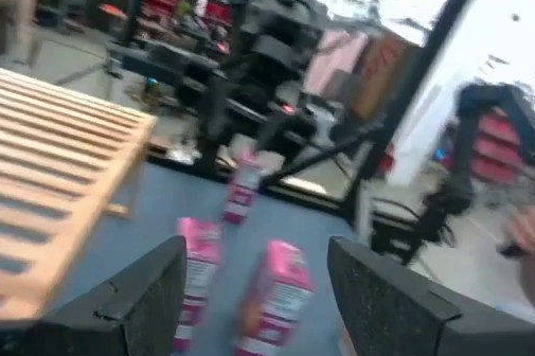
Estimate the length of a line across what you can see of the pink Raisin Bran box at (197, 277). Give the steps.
Physical span ~ 10.6 cm
Opposite edges: (196, 325), (199, 220)
Span in the image = sqrt((199 - 196)**2 + (325 - 220)**2) = 105 px
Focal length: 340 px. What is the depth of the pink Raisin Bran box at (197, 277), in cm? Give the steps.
Distance = focal length * physical span / span in the image = 340 * 10.6 / 105 = 34.3 cm
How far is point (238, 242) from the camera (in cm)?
59.3
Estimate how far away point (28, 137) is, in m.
0.317
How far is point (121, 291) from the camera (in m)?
0.069
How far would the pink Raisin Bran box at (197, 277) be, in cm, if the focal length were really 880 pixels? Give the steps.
Distance = focal length * physical span / span in the image = 880 * 10.6 / 105 = 88.8 cm
